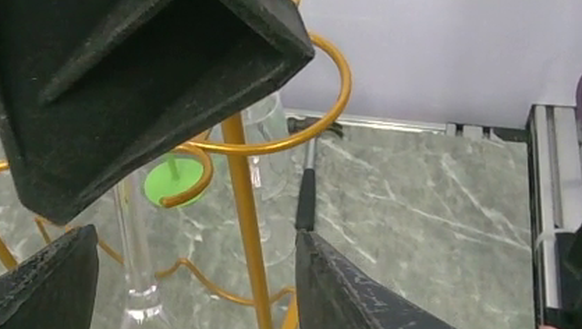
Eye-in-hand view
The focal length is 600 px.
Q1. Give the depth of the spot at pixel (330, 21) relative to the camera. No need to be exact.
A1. 71 cm

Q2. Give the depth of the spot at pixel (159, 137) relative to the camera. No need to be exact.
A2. 12 cm

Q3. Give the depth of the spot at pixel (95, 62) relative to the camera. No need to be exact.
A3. 11 cm

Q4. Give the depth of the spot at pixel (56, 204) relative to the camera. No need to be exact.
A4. 13 cm

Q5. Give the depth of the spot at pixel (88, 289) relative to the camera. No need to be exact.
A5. 13 cm

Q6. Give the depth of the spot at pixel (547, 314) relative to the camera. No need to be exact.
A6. 54 cm

